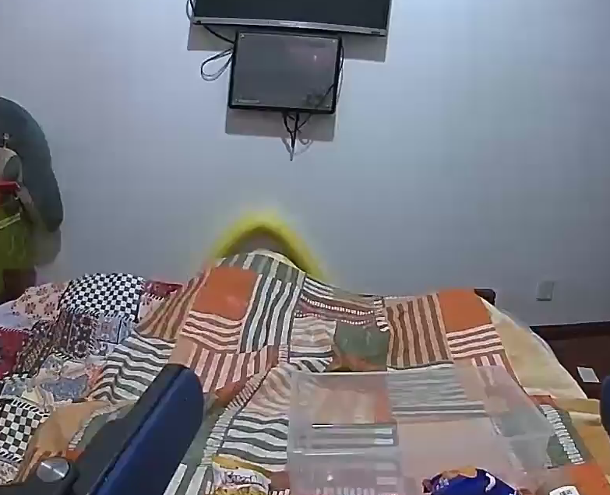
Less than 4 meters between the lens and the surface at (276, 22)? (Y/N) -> Y.
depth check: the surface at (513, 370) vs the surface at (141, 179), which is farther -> the surface at (141, 179)
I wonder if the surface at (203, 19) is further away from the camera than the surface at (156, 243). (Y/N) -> N.
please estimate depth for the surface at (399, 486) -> It's 0.43 meters away.
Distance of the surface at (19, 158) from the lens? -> 1.61 meters from the camera.
